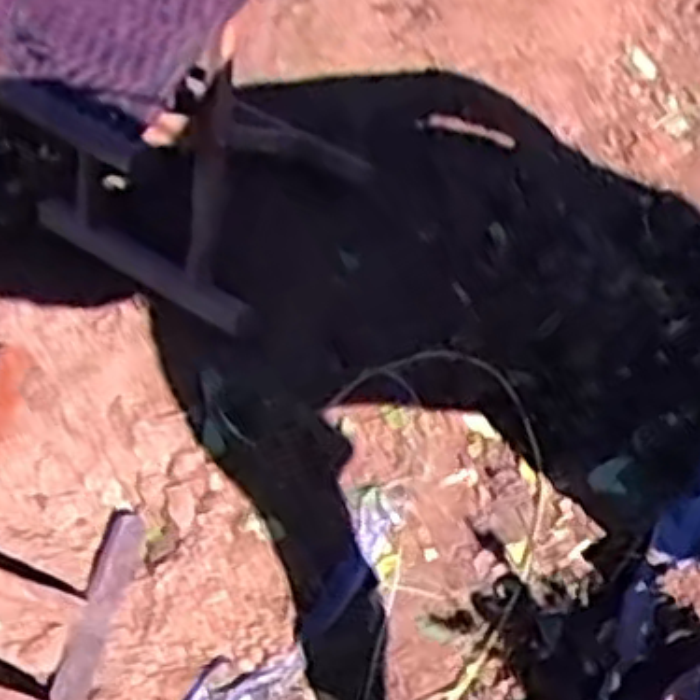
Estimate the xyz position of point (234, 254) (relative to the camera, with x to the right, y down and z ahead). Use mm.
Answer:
(-126, -104, 1261)

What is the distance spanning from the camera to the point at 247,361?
1238 mm

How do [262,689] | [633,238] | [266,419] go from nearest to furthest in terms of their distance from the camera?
[262,689]
[266,419]
[633,238]

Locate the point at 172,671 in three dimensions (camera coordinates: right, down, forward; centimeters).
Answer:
(-16.2, 29.5, 103.8)

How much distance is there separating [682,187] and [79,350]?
747 mm

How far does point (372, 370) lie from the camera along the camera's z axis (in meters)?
1.168

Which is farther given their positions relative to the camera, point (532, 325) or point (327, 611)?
point (532, 325)

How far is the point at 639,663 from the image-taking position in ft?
3.337

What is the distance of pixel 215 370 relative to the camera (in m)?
1.250

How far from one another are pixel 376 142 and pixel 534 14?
32.7 cm

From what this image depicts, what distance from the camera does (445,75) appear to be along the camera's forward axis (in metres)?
1.462

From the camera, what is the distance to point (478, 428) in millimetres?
1206

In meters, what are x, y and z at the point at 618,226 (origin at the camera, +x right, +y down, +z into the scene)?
(0.326, -0.149, 1.349)

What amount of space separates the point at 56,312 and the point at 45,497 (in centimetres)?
22.3

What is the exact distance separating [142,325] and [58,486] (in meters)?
0.198

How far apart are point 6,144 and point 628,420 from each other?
83.9cm

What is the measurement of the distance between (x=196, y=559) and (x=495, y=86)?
692mm

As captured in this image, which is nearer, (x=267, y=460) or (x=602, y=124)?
(x=267, y=460)

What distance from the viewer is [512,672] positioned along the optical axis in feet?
3.631

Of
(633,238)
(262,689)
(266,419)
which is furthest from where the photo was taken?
(633,238)

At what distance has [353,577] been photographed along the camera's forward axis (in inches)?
44.04

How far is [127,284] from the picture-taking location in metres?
1.287

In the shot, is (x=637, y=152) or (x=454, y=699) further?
(x=637, y=152)
